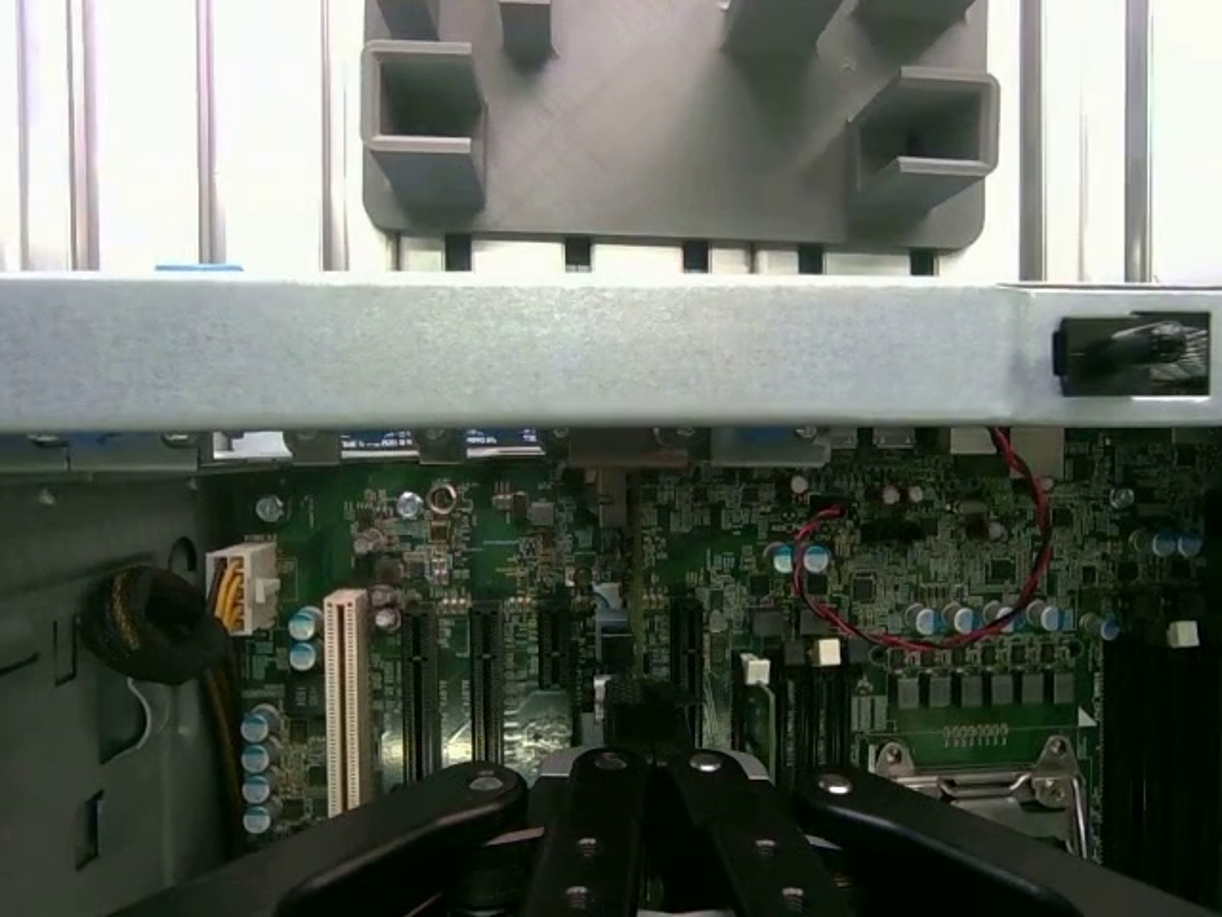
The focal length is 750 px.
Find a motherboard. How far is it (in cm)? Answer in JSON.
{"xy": [468, 606], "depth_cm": 23.1}
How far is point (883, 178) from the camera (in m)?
0.223
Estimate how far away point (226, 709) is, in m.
0.221
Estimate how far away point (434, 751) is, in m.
0.230
